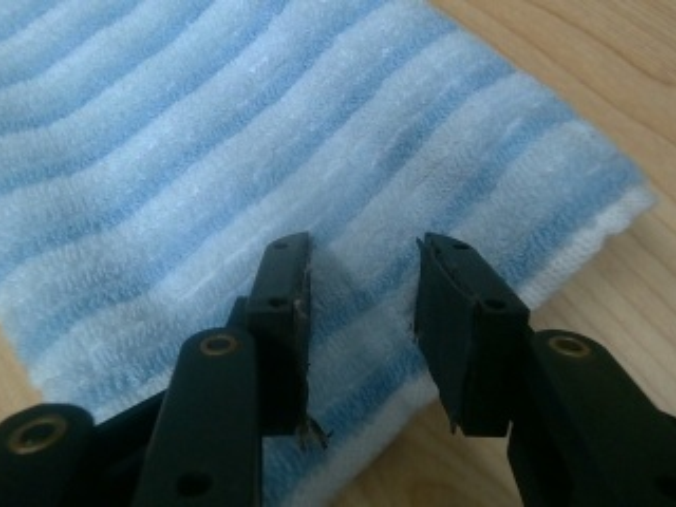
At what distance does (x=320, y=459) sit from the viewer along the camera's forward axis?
0.09m

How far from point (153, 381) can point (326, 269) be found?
0.146 ft

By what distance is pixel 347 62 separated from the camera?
127 millimetres

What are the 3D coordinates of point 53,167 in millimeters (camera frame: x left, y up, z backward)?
(79, 24, -123)

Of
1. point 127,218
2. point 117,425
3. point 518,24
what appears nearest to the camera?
point 117,425

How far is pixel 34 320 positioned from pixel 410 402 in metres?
0.08

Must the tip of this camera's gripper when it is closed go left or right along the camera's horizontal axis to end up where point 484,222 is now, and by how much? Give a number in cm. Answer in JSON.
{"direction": "right", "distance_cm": 2.8}

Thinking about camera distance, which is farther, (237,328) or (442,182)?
(442,182)

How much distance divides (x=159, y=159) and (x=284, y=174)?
3.5 centimetres

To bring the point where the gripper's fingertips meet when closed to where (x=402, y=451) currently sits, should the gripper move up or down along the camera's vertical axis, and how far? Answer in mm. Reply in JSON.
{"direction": "down", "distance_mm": 33}

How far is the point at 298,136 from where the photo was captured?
0.403 ft

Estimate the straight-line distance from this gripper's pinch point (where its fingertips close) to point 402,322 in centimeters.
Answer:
1.8

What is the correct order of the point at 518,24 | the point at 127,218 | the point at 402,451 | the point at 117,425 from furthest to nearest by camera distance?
the point at 518,24, the point at 127,218, the point at 402,451, the point at 117,425

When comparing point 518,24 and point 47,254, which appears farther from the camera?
point 518,24

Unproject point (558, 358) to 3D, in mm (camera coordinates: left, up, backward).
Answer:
(-32, -15, -68)

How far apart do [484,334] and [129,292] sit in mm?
79

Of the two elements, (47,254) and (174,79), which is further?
(174,79)

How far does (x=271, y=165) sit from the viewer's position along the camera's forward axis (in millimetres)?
120

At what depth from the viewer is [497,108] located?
11.3 cm

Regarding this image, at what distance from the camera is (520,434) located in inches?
2.86

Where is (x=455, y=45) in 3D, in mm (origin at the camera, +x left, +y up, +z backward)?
(-31, 55, -122)

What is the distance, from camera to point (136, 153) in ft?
0.41

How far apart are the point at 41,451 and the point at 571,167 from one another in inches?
4.32

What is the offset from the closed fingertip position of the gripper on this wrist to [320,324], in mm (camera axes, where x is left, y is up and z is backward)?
(8, -7, 14)

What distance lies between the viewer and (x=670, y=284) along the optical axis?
0.12 m

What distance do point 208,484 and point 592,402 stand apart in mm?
48

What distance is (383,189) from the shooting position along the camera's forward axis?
0.367 ft
